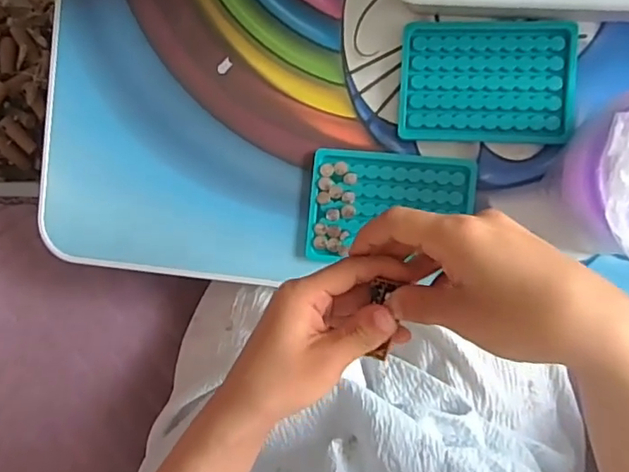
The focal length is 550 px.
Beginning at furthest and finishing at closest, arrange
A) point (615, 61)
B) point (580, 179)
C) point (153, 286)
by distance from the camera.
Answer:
point (153, 286) → point (615, 61) → point (580, 179)

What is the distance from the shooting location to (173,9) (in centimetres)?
46.7

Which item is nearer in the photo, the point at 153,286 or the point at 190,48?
the point at 190,48

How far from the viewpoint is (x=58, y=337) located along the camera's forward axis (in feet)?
1.82

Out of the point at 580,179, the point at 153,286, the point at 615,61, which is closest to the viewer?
the point at 580,179

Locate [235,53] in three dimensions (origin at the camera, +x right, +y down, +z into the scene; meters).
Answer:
(-0.071, -0.162, 0.473)

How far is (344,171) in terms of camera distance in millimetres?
464

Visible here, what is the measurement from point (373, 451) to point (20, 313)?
39.3 cm

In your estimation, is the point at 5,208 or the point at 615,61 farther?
the point at 5,208

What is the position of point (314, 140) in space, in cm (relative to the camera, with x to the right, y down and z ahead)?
(-0.2, -8.3, 47.4)

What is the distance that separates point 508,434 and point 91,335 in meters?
0.40

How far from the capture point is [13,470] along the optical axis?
1.857 ft

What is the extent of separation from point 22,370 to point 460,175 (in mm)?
483

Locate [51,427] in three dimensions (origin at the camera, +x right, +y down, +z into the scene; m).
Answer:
(-0.283, 0.206, 0.564)

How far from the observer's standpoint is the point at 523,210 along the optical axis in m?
0.47

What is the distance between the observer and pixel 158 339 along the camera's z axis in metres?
0.56

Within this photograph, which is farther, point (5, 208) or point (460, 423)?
point (5, 208)

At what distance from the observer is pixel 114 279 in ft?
1.79

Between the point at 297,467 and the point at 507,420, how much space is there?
0.17m

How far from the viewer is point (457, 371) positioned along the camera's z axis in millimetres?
472

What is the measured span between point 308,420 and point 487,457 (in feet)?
0.44

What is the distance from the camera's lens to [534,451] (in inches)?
18.31

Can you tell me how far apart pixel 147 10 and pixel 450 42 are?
0.860 ft
